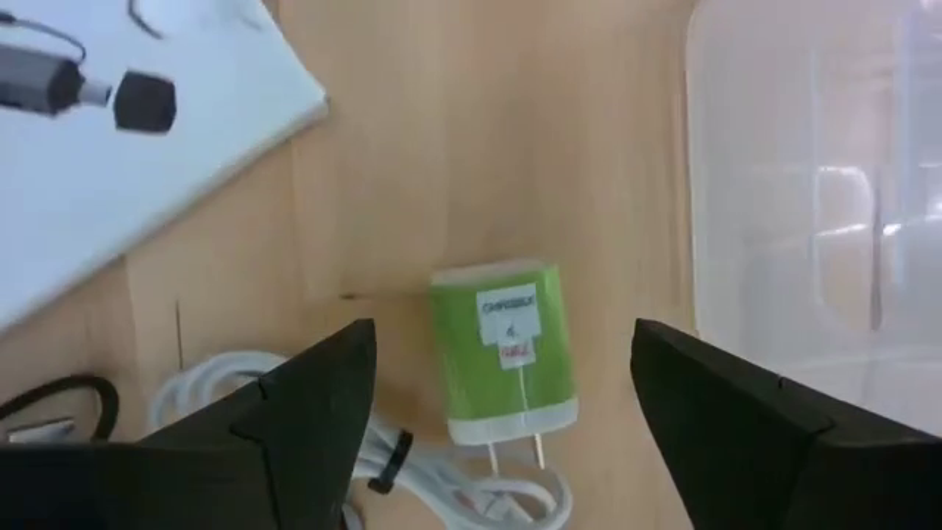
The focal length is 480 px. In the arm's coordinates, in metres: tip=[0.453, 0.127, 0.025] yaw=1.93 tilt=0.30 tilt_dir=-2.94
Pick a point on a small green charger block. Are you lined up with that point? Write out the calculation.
Small green charger block: at (501, 354)
Going straight down, the gripper lands at: (509, 335)
Error right in the picture ≈ -0.002 m
Error up in the picture ≈ -0.005 m
Picture right, in the arm's axes = (cos(yaw), sin(yaw)) = (cos(1.93), sin(1.93)) = (-0.352, 0.936)
Picture up, in the arm's axes = (-sin(yaw), cos(yaw)) = (-0.936, -0.352)
Move = error right * picture right + error up * picture up = -0.002 * (-0.352, 0.936) + (-0.005) * (-0.936, -0.352) = (0.005, 0.000) m
Goal = tip + move = (0.453, 0.127) + (0.005, 0.000) = (0.458, 0.127) m
Length of the move = sqrt(0.005^2 + 0.000^2) = 0.005 m
Lined up (within 0.02 m)? 0.005 < 0.02, so yes
